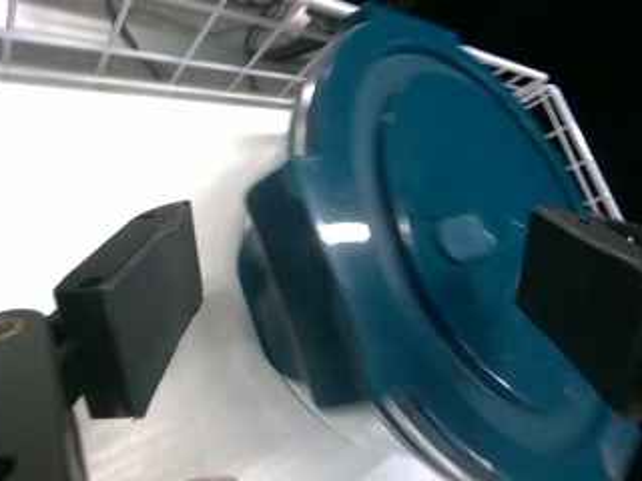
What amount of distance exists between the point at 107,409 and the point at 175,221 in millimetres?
41

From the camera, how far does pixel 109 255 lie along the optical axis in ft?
0.268

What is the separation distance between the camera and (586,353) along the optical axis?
88 mm

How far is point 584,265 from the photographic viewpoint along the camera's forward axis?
88 millimetres

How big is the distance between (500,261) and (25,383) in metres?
0.152

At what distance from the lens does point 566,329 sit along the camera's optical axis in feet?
0.310

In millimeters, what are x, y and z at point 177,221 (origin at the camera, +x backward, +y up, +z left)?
(-101, 4, 33)

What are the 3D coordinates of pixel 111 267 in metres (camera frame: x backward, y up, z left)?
(-0.077, -0.005, 0.036)

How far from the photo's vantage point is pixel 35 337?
67mm

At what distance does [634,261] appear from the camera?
0.254 feet

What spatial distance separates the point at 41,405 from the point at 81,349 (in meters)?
0.019

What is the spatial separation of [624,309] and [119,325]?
8.9 centimetres

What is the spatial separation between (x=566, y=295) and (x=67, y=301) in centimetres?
9.8

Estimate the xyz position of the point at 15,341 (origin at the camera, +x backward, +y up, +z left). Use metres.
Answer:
(-0.066, -0.015, 0.046)

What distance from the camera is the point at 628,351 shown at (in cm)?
7.6

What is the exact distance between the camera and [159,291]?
91 mm

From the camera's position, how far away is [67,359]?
0.069 meters
